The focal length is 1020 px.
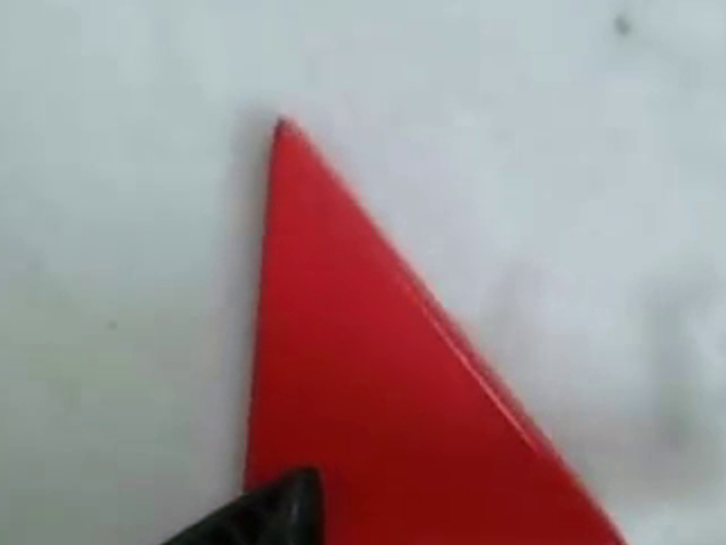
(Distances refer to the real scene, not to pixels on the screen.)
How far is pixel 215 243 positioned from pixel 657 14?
0.182 ft

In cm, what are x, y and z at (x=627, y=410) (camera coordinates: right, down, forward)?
(3.3, 1.7, 12.5)

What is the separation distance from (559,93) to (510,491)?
1.88 inches

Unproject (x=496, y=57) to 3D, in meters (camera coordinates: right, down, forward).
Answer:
(0.015, -0.024, 0.115)

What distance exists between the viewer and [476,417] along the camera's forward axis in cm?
12.2

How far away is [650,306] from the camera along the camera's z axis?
12.2 cm

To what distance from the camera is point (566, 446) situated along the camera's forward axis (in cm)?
12.6

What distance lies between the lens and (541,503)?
124 mm

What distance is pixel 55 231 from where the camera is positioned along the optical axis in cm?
12.1

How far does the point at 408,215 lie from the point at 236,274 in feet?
0.071

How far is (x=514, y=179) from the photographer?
0.389 ft

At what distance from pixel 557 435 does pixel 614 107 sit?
4.0 centimetres

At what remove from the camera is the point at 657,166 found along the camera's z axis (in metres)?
0.118

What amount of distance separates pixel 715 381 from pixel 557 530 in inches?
1.06

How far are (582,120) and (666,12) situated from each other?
1.4 cm

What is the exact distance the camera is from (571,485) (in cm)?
12.3

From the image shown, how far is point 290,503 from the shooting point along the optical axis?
0.119m

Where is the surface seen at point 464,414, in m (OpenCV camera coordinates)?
(0.012, 0.017, 0.122)
